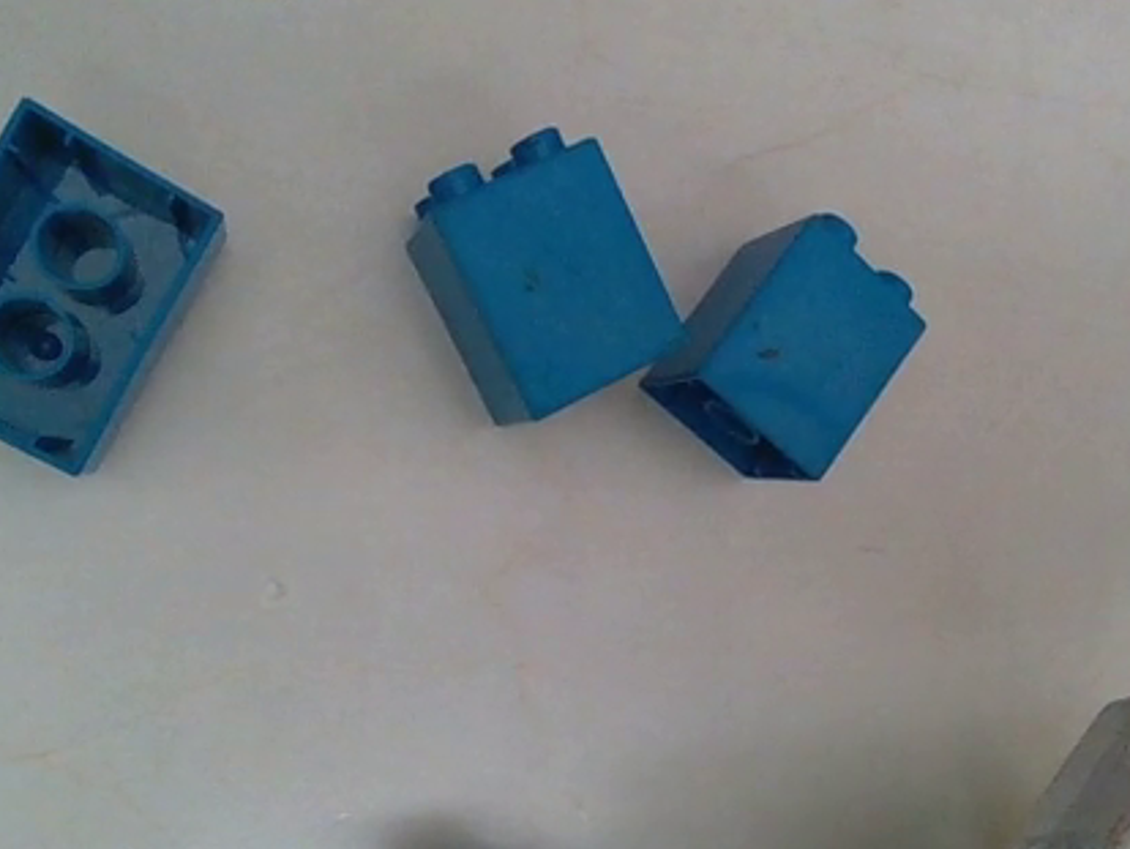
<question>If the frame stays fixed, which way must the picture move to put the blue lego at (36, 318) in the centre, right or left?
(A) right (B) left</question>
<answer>(A) right</answer>
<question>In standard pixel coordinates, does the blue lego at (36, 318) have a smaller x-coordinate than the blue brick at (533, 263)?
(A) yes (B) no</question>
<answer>(A) yes</answer>
